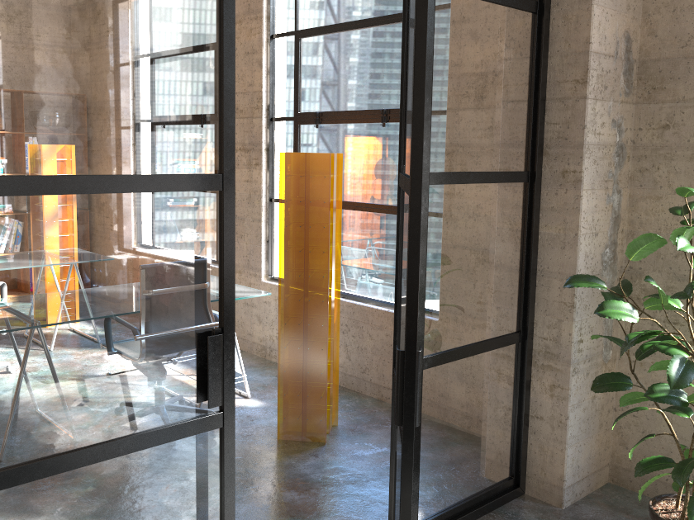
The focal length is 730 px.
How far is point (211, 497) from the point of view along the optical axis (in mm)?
2363

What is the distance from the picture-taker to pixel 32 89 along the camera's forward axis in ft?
5.98

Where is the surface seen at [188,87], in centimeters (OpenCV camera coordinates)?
(-46, -50, 212)

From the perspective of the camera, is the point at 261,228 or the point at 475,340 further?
the point at 261,228

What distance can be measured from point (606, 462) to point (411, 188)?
239 cm

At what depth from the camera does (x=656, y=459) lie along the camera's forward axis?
9.79 feet

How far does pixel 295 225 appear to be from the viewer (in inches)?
159

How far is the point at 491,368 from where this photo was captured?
3.36m

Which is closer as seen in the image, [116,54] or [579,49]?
[116,54]

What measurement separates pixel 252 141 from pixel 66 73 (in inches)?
153

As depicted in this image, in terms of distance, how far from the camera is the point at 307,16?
17.2 feet

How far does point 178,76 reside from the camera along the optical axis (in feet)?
6.88

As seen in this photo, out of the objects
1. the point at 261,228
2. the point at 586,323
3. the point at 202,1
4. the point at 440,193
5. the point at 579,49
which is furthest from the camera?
the point at 261,228

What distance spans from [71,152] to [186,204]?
1.23 ft

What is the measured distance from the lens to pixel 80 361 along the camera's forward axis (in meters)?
2.00

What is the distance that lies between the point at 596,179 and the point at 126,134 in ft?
7.19

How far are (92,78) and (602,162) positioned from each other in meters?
2.33

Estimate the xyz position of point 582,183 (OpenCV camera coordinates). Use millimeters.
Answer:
(1047, -340, 3260)

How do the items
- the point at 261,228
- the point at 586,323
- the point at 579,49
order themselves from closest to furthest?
1. the point at 579,49
2. the point at 586,323
3. the point at 261,228

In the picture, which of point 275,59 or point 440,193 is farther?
point 275,59

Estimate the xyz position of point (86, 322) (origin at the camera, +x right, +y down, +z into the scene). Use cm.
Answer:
(-71, 17, 200)

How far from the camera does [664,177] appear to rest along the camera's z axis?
135 inches

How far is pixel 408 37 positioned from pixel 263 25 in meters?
3.30
